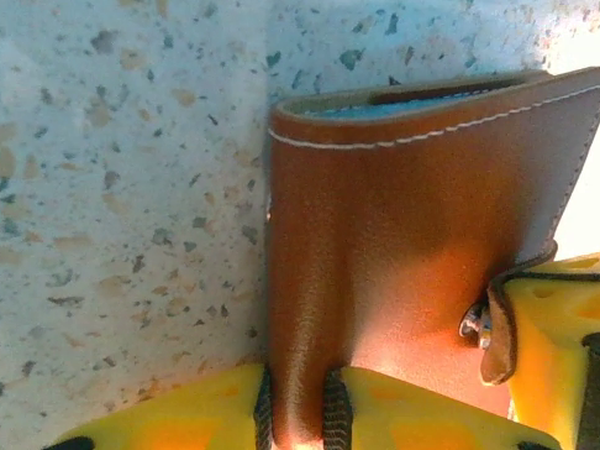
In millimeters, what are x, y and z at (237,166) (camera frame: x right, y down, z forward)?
(-9, -9, 73)

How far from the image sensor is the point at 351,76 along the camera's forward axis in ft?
0.256

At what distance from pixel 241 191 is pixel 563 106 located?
5.9 centimetres

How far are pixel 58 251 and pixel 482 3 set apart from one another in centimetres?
8.5

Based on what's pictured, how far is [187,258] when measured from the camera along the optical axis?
7.4 cm

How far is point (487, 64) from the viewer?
0.322 ft

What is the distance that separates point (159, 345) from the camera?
0.256 feet

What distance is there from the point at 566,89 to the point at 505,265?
3.8 centimetres

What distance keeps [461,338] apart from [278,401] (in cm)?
4.4

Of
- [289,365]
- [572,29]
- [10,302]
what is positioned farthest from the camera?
[572,29]

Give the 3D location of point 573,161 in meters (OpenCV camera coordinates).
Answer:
(0.055, -0.013, 0.097)

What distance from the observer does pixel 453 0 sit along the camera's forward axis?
0.278 ft

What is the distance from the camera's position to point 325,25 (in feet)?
0.233

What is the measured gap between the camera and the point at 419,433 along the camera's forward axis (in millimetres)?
70

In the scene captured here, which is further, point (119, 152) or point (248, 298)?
point (248, 298)

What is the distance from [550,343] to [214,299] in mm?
54

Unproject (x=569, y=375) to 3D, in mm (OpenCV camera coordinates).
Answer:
(40, 22, 71)

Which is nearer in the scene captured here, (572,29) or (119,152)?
(119,152)

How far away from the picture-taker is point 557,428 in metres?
0.076

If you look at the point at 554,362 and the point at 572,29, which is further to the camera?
the point at 572,29

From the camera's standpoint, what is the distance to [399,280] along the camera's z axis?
0.269 ft

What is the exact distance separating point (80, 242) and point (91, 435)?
25 millimetres

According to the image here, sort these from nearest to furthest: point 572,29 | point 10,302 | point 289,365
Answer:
point 10,302 → point 289,365 → point 572,29
